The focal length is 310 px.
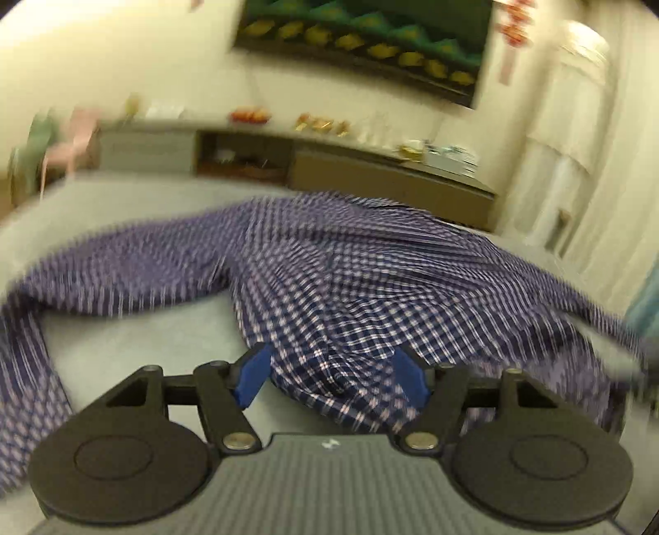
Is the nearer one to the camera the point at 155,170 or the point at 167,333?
the point at 167,333

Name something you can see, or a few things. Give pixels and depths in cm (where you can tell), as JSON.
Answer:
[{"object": "purple-and-white checked shirt", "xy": [350, 280]}, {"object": "pink chair", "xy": [78, 136]}, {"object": "long low sideboard", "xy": [370, 176], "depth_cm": 143.4}]

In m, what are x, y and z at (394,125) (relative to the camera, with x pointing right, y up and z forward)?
(0.365, 0.914, 1.612)

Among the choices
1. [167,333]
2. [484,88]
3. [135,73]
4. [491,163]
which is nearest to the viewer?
[167,333]

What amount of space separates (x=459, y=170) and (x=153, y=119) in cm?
178.1

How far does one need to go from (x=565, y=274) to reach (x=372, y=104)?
4.551 feet

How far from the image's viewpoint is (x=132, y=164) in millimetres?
1255

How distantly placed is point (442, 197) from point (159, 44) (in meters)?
1.842

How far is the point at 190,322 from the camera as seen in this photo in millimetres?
249

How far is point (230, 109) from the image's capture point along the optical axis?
4.791ft

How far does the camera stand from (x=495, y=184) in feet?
6.126

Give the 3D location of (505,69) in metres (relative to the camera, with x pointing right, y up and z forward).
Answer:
(1.098, 1.355, 1.377)

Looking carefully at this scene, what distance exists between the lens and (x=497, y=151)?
1.716 m

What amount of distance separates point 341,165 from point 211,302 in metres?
1.259

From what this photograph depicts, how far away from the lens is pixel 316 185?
1.431 meters

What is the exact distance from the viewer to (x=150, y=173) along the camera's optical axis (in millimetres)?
1299

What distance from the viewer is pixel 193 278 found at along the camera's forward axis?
0.282 m

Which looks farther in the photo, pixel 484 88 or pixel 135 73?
pixel 484 88
